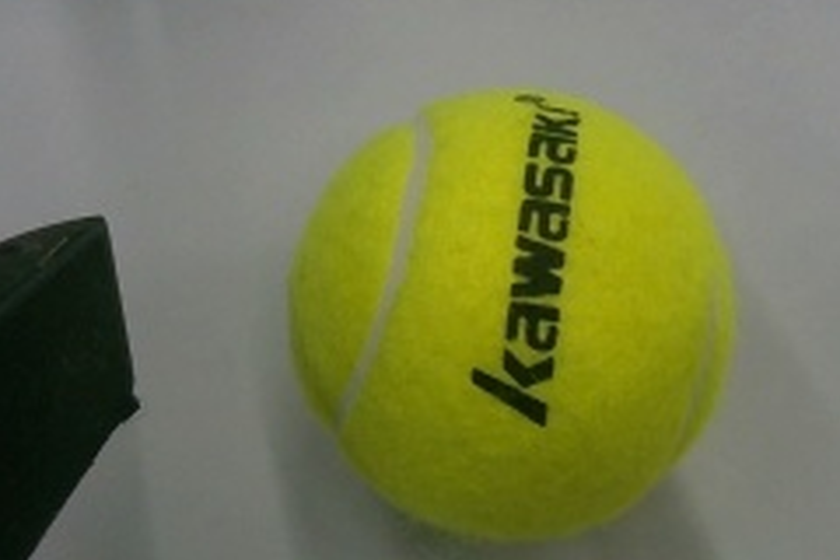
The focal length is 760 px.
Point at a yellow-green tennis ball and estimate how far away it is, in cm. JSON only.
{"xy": [512, 302], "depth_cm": 8.8}
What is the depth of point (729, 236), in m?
0.17
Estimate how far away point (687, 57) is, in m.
0.19
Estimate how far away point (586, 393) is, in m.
0.09
